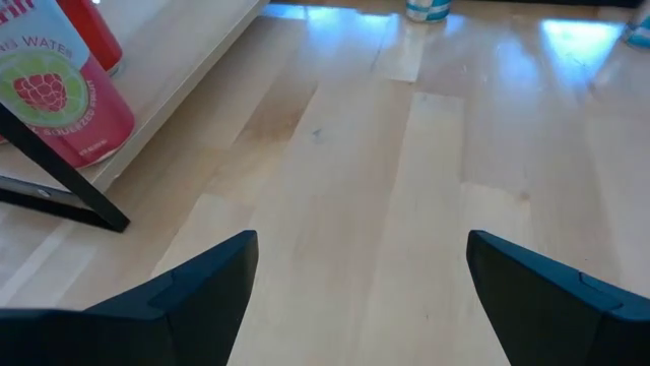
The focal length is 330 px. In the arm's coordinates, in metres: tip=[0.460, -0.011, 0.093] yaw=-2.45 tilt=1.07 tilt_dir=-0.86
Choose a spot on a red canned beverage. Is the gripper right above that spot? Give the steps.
Red canned beverage: pixel (59, 95)
Going straight down, the gripper lands at: (355, 334)
Error right in the image: about -0.151 m
Error up in the image: about 0.092 m
Image right, in the arm's axes = (cos(yaw), sin(yaw)) = (cos(-2.45), sin(-2.45)) = (-0.770, -0.638)
Image up, in the arm's axes = (-sin(yaw), cos(yaw)) = (0.638, -0.770)
Move = error right * image right + error up * image up = -0.151 * (-0.770, -0.638) + 0.092 * (0.638, -0.770) = (0.175, 0.025) m
Goal = tip + move = (0.460, -0.011) + (0.175, 0.025) = (0.635, 0.014) m
Length of the move = sqrt(0.175^2 + 0.025^2) = 0.177 m
Lined up (within 0.02 m)? 0.177 >= 0.02, so no
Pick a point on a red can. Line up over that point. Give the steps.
Red can: pixel (112, 49)
Going straight down, the gripper lands at: (355, 334)
Error right in the image: about -0.193 m
Error up in the image: about 0.209 m
Image right, in the arm's axes = (cos(yaw), sin(yaw)) = (cos(-2.45), sin(-2.45)) = (-0.770, -0.638)
Image up, in the arm's axes = (-sin(yaw), cos(yaw)) = (0.638, -0.770)
Move = error right * image right + error up * image up = -0.193 * (-0.770, -0.638) + 0.209 * (0.638, -0.770) = (0.282, -0.038) m
Goal = tip + move = (0.460, -0.011) + (0.282, -0.038) = (0.742, -0.049) m
Length of the move = sqrt(0.282^2 + (-0.038)^2) = 0.285 m
Lined up to begin with (within 0.02 m)? 0.285 >= 0.02, so no
